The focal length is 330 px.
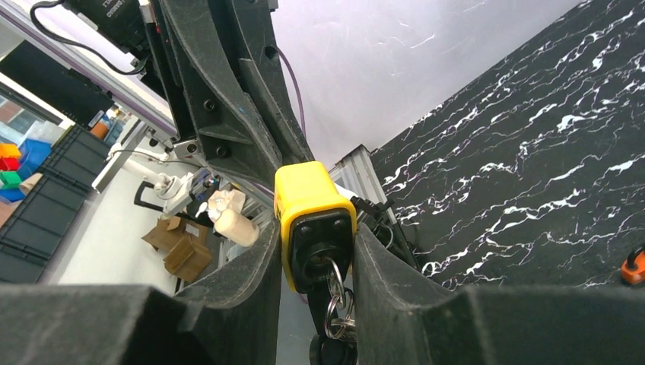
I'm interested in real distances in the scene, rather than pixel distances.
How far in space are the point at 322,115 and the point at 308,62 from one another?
14.2cm

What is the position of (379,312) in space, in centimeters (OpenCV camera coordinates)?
(1.4, 3.1, 8.1)

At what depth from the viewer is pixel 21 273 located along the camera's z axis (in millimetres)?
1787

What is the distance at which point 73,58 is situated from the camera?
2.023 feet

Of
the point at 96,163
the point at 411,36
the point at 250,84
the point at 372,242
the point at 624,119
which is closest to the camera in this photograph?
the point at 372,242

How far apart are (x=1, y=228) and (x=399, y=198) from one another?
7.426ft

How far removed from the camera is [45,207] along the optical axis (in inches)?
81.77

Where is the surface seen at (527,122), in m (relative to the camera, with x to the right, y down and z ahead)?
(0.395, -0.123, 0.632)

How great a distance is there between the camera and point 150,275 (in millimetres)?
2456

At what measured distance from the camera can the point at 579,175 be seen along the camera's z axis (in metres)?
0.519

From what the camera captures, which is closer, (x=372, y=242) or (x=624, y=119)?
(x=372, y=242)

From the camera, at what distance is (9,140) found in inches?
95.78

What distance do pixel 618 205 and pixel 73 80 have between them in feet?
3.498

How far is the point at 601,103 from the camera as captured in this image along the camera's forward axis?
1.835 feet

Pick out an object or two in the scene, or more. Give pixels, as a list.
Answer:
- key ring [335,305]

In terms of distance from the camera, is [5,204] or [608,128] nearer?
[608,128]

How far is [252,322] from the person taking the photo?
81 millimetres

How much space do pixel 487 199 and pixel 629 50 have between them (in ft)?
1.185
